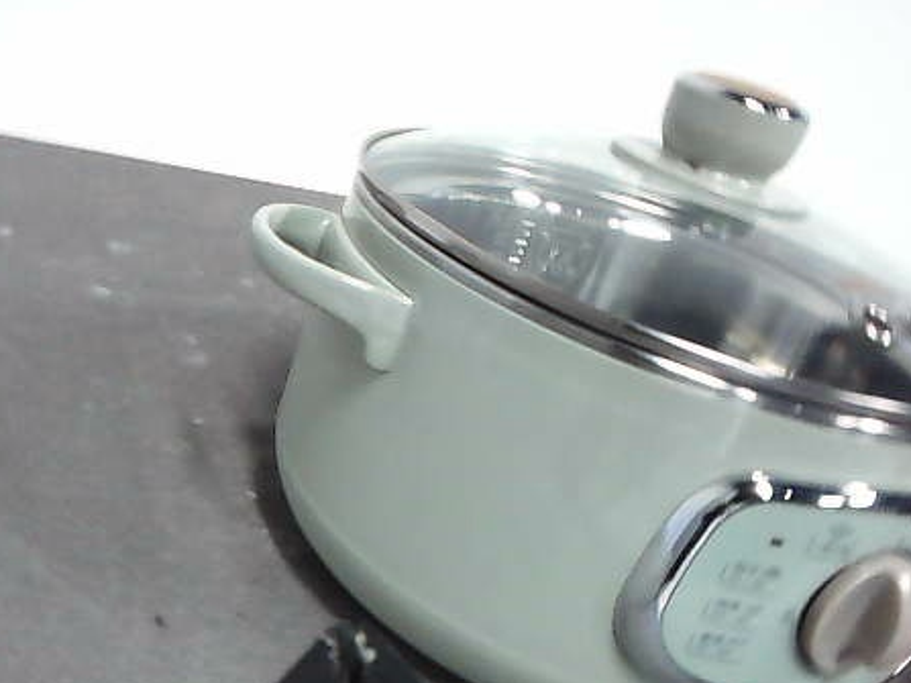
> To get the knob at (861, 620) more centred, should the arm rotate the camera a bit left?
no
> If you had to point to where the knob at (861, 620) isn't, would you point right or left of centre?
left
